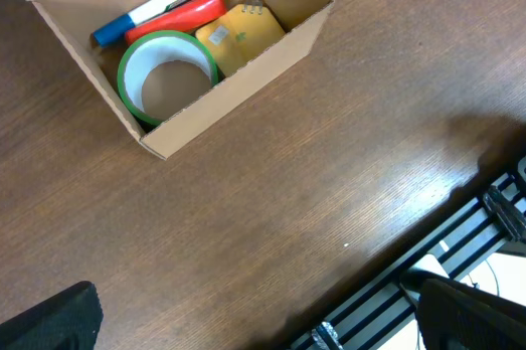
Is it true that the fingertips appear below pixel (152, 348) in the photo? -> no
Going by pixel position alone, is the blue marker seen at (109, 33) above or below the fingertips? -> above
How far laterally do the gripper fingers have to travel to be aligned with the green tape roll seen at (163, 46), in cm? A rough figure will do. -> left: 10 centimeters
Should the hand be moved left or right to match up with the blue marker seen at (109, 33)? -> left
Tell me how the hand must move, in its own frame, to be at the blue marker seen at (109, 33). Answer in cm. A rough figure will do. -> left: 15 centimeters, up: 6 centimeters and forward: 27 centimeters
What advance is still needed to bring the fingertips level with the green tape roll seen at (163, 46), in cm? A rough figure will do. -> ~27 centimeters
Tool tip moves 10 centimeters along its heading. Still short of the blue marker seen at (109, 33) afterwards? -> yes
